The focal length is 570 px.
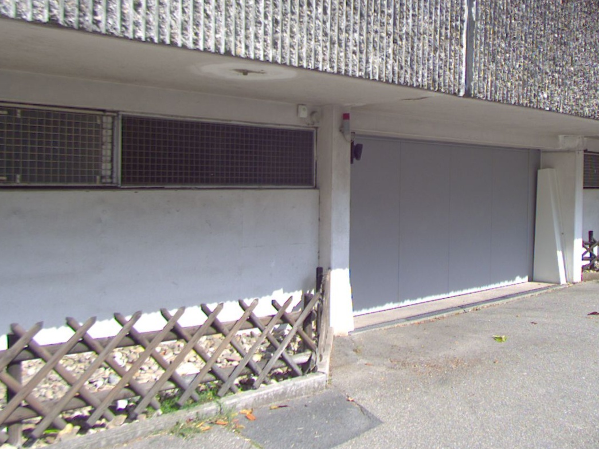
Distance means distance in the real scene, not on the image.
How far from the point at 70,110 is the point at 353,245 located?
3432 mm

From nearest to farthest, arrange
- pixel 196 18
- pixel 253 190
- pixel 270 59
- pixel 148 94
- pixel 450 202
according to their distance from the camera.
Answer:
pixel 196 18, pixel 270 59, pixel 148 94, pixel 253 190, pixel 450 202

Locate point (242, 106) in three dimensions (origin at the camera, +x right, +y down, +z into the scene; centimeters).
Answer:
(-51, -104, 520)

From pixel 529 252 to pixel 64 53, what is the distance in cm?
769

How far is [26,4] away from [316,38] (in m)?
1.62

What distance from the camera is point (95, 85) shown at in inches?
174

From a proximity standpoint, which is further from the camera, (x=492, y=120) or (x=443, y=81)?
(x=492, y=120)

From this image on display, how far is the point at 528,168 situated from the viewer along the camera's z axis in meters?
8.79

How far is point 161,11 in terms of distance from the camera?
2.88 meters

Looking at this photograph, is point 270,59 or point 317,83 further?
point 317,83

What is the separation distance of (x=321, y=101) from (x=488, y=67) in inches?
65.2

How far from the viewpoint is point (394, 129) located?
20.9 ft

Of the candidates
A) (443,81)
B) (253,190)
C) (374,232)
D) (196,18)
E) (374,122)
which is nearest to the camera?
(196,18)

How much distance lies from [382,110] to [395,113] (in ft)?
1.00

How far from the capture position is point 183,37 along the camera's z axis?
9.72 ft

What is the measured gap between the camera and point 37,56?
3.59 m

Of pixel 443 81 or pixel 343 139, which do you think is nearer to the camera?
pixel 443 81

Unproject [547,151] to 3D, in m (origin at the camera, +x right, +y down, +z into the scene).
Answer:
(4.07, -1.15, 8.98)

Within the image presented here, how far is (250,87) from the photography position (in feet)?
15.2

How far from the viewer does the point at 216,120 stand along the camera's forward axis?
5.13 meters

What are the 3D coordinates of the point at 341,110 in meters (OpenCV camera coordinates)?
(0.43, -1.10, 5.63)

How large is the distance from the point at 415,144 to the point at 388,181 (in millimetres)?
672

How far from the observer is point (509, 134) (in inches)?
305
